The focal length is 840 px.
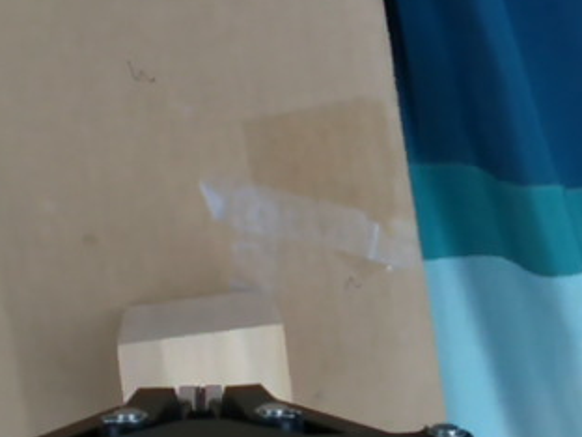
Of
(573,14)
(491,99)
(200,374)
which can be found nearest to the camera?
(200,374)

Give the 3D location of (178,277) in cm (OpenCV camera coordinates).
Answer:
(-4.8, 2.5, 35.4)

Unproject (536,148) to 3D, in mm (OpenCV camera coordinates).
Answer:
(95, -27, 338)

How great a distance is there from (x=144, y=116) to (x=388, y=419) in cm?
16.7

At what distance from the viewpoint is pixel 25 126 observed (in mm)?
339

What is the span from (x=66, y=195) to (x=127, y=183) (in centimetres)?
2.6

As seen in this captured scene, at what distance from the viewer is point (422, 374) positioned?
0.37m

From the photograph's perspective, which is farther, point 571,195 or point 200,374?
point 571,195

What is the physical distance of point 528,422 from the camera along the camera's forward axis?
380 millimetres

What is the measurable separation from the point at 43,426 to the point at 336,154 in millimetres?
170

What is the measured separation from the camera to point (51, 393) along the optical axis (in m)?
0.35

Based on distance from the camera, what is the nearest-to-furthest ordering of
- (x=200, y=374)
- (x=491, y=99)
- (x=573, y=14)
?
1. (x=200, y=374)
2. (x=491, y=99)
3. (x=573, y=14)

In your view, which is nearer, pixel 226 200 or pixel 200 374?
pixel 200 374

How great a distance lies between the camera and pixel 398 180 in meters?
0.36

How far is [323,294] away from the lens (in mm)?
363

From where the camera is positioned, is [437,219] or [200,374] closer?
[200,374]

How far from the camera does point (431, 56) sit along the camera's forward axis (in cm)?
35.3

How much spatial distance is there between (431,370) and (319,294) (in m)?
0.06

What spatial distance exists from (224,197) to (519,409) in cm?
15.8

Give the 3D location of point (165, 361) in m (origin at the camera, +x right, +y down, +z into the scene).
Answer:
(-0.044, 0.050, 0.296)

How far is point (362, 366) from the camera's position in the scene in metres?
0.37

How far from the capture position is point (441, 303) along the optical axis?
37.6cm

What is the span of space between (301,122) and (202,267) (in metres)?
0.07
